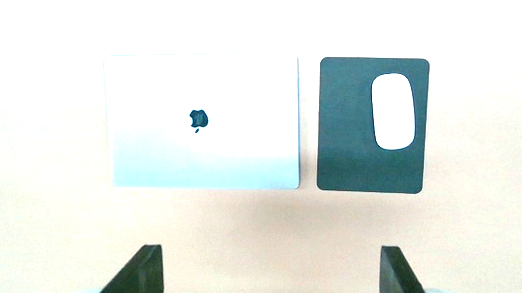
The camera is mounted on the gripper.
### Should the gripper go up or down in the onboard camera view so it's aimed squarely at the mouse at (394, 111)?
up

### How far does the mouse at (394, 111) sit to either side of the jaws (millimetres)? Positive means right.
154

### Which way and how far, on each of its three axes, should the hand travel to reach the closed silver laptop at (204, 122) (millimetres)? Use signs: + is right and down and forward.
(-132, -15, 414)

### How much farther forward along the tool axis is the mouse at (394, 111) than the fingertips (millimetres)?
378

